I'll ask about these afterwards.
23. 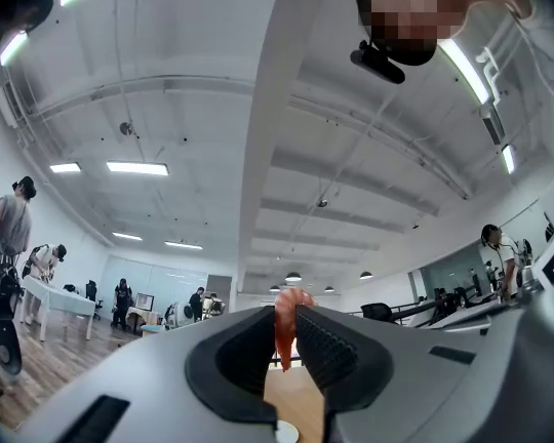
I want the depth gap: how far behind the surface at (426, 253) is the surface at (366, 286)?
1.75 m
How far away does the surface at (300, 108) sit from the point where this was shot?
1.80 m
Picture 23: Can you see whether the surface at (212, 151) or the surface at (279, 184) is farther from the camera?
the surface at (279, 184)
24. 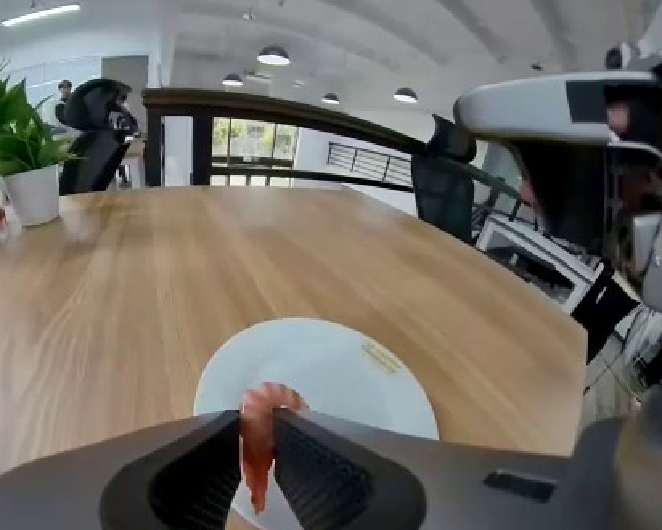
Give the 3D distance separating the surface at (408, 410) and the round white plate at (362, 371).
0.04 m
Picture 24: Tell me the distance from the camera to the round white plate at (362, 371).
0.18 m
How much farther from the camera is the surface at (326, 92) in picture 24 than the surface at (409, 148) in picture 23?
4.57 m
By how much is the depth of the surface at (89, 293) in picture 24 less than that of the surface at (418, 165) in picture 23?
2.14 m
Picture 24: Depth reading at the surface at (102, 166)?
0.56 m
